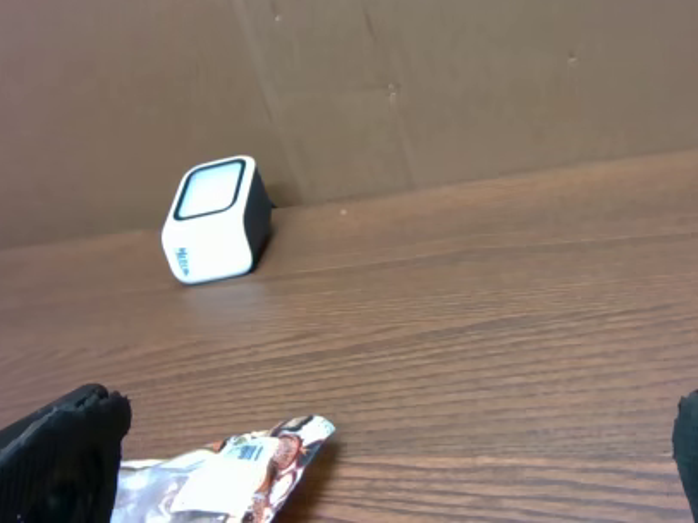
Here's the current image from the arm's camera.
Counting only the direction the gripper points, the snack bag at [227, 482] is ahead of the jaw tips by 13.1 cm.
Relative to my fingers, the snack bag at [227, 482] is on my left.
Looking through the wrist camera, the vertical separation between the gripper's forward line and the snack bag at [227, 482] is 17.7 cm down.
